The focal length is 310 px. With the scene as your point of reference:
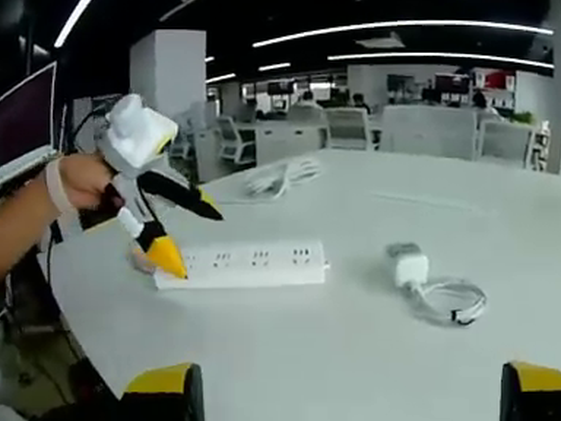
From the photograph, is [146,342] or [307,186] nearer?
[146,342]

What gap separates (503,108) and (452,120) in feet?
13.781

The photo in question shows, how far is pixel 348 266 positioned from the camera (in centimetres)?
35.8

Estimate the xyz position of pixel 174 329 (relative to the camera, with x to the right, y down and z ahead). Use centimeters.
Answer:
(-10.9, 11.2, 27.7)

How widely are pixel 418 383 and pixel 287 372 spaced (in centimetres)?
10.0

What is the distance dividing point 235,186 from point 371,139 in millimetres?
2173

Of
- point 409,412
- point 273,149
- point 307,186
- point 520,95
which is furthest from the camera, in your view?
point 520,95

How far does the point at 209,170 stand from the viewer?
407.3 cm

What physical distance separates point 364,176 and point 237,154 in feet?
9.907

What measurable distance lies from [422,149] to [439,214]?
3.072 ft

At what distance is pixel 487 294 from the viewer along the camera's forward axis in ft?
0.853

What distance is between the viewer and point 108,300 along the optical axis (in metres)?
0.335

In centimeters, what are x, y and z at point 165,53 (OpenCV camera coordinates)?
(-196.0, -248.8, 427.8)

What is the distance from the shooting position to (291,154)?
10.292 feet

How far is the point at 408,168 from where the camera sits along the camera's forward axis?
0.848m

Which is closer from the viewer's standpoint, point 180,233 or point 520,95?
point 180,233

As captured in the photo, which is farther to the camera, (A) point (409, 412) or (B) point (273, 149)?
(B) point (273, 149)

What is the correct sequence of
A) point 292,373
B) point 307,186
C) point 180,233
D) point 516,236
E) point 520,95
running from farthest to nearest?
point 520,95 > point 307,186 > point 180,233 > point 516,236 > point 292,373

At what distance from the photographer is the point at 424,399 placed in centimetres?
16.5

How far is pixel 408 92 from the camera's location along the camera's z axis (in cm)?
463.7

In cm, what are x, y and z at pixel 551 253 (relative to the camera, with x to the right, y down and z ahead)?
(37.3, 5.4, 30.6)

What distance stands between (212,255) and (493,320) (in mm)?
312

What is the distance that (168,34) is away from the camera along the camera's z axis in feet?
13.913
